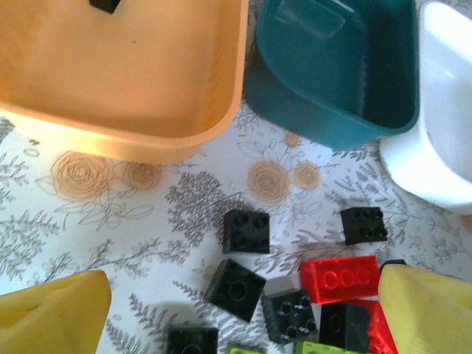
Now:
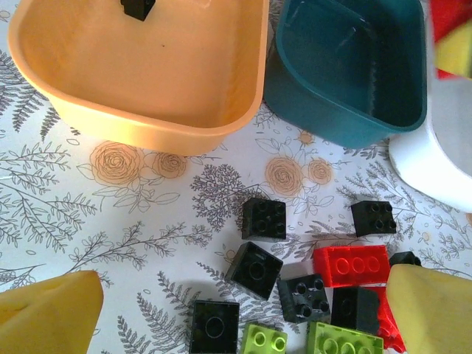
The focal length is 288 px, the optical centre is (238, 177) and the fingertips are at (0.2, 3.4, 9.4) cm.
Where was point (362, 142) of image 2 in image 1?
[351, 144]
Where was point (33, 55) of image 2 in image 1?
out of view
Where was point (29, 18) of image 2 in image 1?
out of view
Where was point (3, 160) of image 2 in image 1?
out of view
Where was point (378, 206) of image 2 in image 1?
[368, 213]
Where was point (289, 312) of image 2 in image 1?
[274, 330]
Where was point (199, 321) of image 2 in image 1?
[174, 349]
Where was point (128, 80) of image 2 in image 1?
[95, 81]
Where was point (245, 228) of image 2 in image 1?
[227, 242]
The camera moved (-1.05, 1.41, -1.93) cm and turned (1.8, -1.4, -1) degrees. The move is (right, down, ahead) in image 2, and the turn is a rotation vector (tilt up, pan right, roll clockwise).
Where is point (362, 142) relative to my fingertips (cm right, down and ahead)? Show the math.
Same point in image 1: (351, 144)
Lens distortion: small
Without the rotation = (351, 144) rotated by (-1.8, 1.4, 1) degrees = (359, 155)
Shift in y = 155 - 142 = 13 px
Pixels from centre = 155 - 177 = -22 px
Depth = (focal length · move down - pixels from centre · move ahead) / shift = (288 · 1.41 - (-22) · (-1.93)) / 13 = (406.08 - 42.46) / 13 = 363.62 / 13 = 28.0 cm
Right of the camera = (x - centre x) · depth / focal length = (362 - 238) · 28.0 / 288 = 12.1 cm
Down from the camera = (y - centre y) · depth / focal length = (142 - 177) · 28.0 / 288 = -3.4 cm
From the fingertips = (right, down, depth) - fingertips = (12.1, -3.4, 28.0) - (0.2, 3.4, 9.4) = (11.9, -6.8, 18.6) cm
Between the fingers? no
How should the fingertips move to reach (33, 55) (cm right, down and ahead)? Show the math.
Same point in image 1: out of view, so can't triangulate
Depth by eye ≈ 18.1 cm
Right of the camera ≈ -13.1 cm
Down from the camera ≈ -7.8 cm
From the fingertips = (right, down, depth) - fingertips = (-13.1, -7.8, 18.1) - (0.2, 3.4, 9.4) = (-13.3, -11.2, 8.7) cm
Between the fingers? no
